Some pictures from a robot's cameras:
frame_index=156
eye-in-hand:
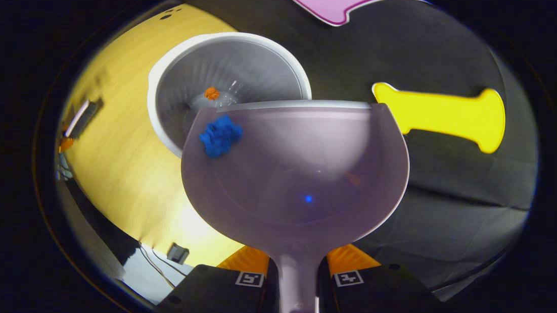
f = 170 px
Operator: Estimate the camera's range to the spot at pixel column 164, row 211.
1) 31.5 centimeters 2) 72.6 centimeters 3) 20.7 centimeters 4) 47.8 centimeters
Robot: 1
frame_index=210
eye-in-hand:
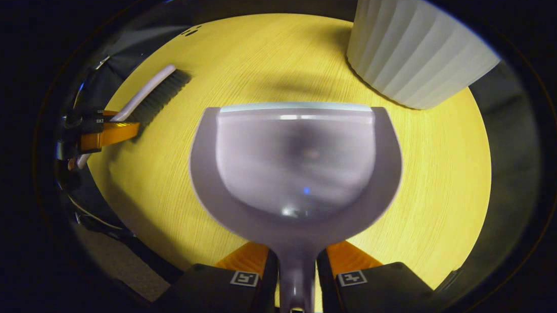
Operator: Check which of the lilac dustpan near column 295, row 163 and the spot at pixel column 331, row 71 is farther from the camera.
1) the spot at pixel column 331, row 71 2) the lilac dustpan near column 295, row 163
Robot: 1
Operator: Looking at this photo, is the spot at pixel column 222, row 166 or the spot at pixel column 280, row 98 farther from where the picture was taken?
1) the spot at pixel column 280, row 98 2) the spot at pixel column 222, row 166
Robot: 1
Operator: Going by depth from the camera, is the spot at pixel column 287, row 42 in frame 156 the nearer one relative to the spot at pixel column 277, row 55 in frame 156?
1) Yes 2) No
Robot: 2
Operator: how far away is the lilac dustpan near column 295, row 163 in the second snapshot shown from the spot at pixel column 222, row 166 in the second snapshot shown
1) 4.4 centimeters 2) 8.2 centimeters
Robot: 2
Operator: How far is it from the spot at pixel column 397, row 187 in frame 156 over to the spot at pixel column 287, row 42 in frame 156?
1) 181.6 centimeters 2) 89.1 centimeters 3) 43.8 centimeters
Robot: 3
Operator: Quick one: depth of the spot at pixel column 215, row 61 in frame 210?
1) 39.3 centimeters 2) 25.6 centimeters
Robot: 2
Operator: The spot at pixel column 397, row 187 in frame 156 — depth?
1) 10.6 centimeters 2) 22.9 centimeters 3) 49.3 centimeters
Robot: 1
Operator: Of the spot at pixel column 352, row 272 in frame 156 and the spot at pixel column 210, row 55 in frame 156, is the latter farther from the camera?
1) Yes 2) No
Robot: 1
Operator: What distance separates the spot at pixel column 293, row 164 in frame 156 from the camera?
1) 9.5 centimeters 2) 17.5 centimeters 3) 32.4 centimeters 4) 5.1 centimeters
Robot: 2
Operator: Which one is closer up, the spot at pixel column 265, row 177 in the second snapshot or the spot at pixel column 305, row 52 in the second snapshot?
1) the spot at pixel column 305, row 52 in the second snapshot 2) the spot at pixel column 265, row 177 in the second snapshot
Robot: 2
